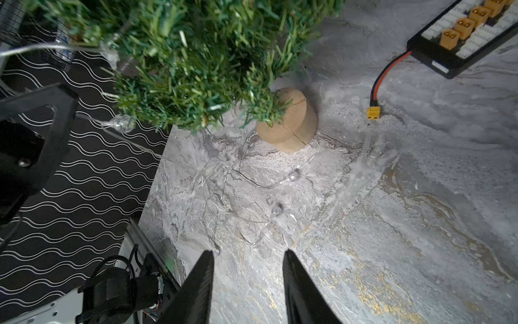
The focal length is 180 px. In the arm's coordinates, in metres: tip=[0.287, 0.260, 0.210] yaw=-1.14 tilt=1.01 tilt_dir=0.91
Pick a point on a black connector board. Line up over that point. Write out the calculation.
Black connector board: at (448, 62)
Spot straight below the gripper: (340, 247)
Offset right in the image ≈ 0.153 m
Offset up in the image ≈ 0.187 m
Image right, in the arm's axes = (cos(yaw), sin(yaw)) = (cos(-1.14), sin(-1.14)) = (0.418, -0.909)
Image up, in the arm's axes = (-sin(yaw), cos(yaw)) = (0.909, 0.418)
Move = offset right × image right + offset up × image up = 0.153 × (0.418, -0.909) + 0.187 × (0.909, 0.418) = (0.234, -0.061) m
Target = tip + move = (0.287, 0.260) + (0.234, -0.061) = (0.521, 0.199) m
Distance to move = √(0.234² + (-0.061)²) = 0.242 m
Lined up before moving (within 0.02 m)? 0.242 ≥ 0.02, so no
